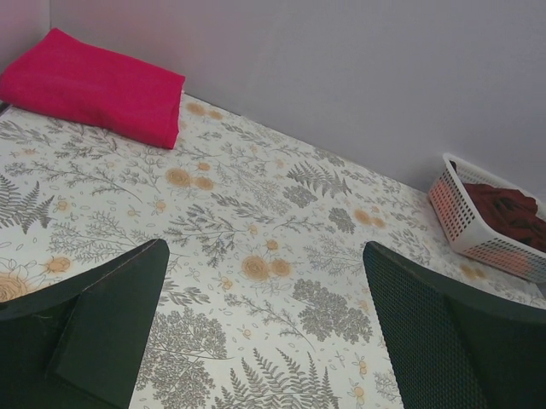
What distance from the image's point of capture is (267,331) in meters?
0.405

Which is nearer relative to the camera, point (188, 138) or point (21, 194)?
point (21, 194)

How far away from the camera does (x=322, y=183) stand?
0.669 metres

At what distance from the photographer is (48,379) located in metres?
0.071

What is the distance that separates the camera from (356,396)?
15.68 inches

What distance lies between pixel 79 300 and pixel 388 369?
1.514ft

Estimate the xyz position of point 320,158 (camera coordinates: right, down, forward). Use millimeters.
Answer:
(119, -109, 734)

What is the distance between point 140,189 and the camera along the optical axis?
0.462 meters

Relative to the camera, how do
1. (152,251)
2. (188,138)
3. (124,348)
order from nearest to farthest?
(124,348) → (152,251) → (188,138)

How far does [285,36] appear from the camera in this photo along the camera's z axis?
0.625m

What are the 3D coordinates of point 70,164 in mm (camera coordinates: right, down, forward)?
(-259, -58, 439)

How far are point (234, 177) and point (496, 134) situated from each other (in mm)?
639

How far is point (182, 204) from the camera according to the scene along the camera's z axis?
476mm

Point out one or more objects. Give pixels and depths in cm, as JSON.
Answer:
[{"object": "magenta t-shirt", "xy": [94, 85], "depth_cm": 50.8}]

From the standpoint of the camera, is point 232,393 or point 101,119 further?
point 101,119

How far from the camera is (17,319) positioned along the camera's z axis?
0.205 ft

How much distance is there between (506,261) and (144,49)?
33.78 inches

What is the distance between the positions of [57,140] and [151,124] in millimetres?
129
